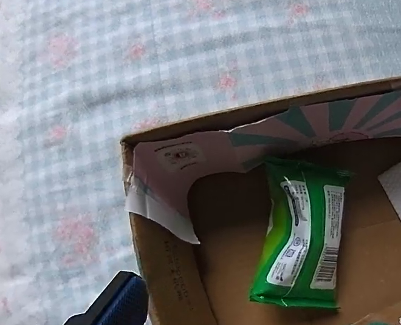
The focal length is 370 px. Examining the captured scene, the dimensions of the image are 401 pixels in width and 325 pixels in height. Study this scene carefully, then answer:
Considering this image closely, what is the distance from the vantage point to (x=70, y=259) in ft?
1.078

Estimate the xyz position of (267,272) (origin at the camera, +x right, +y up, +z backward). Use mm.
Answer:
(44, -75, -247)

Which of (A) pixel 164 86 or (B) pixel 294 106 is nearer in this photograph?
(B) pixel 294 106

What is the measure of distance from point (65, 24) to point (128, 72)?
116mm

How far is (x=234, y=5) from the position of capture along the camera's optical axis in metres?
0.347

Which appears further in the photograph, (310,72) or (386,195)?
(310,72)

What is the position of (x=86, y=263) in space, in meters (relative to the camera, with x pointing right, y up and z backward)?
(-0.108, -0.089, -0.324)

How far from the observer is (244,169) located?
29.8 centimetres

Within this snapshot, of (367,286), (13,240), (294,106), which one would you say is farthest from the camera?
(13,240)

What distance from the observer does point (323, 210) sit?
0.825ft

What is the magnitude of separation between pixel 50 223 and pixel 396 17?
0.392m

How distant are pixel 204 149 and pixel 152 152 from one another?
0.118 feet

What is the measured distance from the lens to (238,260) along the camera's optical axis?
0.291 meters

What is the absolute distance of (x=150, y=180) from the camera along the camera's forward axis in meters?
0.247

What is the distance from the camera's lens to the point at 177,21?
1.168 ft

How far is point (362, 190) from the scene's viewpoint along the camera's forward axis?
284mm

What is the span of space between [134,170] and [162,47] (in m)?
0.171
